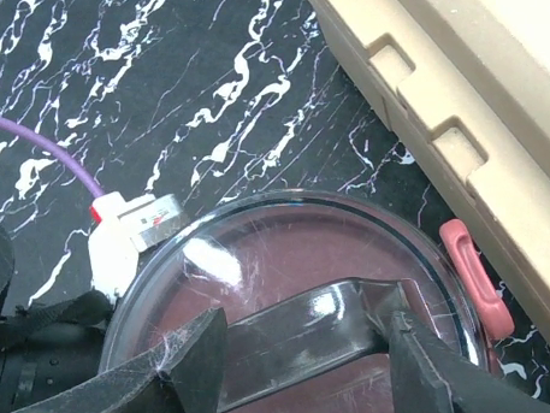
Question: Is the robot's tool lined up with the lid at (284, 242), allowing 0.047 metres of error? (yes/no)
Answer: Yes

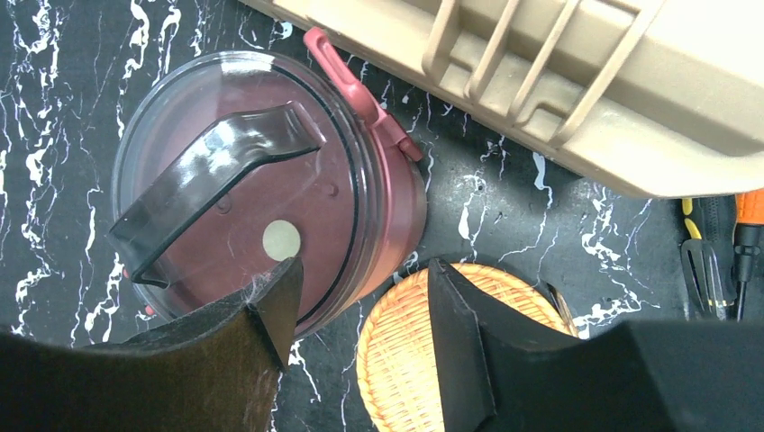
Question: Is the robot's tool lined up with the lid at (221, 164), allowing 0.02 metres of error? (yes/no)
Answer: No

